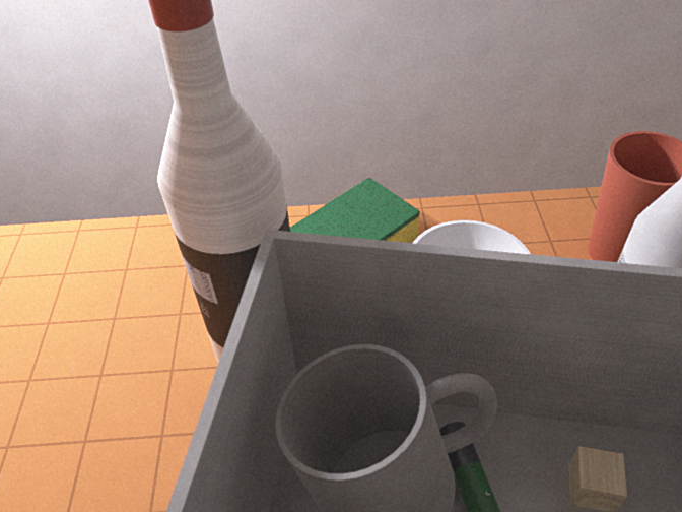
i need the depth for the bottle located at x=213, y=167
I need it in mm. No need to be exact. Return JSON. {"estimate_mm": 350}
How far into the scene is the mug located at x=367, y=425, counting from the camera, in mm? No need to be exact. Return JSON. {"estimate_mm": 400}
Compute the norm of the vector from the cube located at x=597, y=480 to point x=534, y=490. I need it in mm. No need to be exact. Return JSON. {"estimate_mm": 45}
